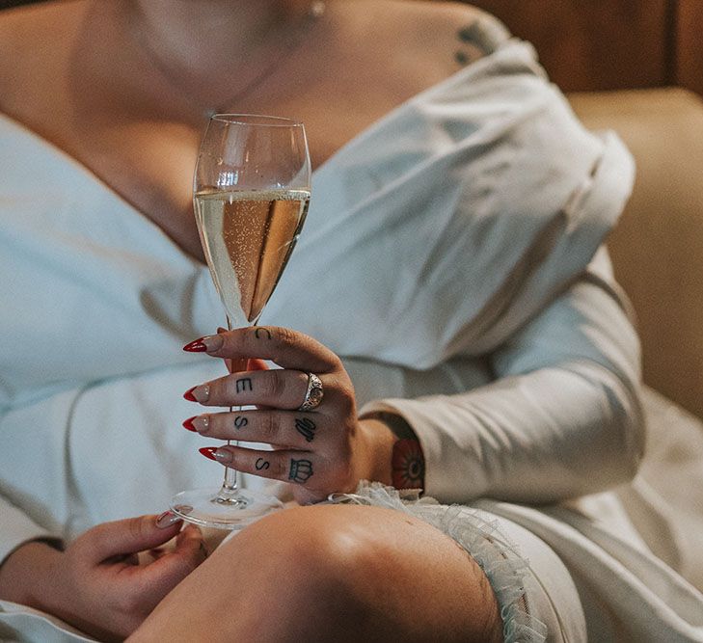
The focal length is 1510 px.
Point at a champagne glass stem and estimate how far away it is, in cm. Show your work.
Position in the image: (230, 473)
Edges: (229, 315), (230, 502)
Size in the image = sqrt((230 - 229)**2 + (502 - 315)**2) = 187 px
Actual size ~ 10.5 cm
Depth = focal length * actual size / size in the image = 1510 * 10.5 / 187 = 84.8 cm
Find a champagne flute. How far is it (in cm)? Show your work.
Position in the image: (246, 253)
Edges: (223, 527), (257, 117)
Size in the image = sqrt((257 - 223)**2 + (527 - 117)**2) = 411 px
Actual size ~ 21.6 cm
Depth = focal length * actual size / size in the image = 1510 * 21.6 / 411 = 79.4 cm
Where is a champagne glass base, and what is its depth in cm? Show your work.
Position in the image: (224, 507)
Edges: (171, 507), (283, 507)
Size in the image = 283 - 171 = 112 px
Actual size ~ 6.1 cm
Depth = focal length * actual size / size in the image = 1510 * 6.1 / 112 = 82.2 cm
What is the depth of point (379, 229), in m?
1.073
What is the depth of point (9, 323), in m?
1.054
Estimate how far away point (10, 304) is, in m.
1.060
